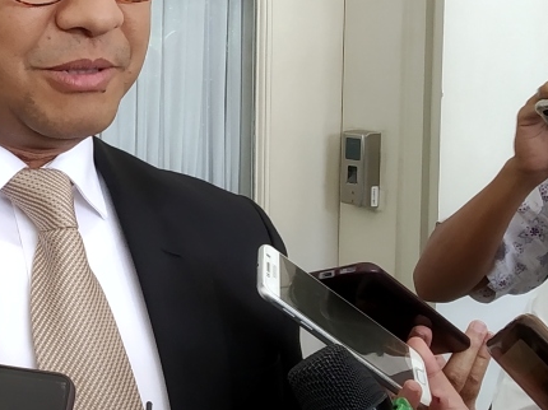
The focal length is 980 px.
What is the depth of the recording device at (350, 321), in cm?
70.8
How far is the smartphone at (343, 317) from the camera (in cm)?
70.8
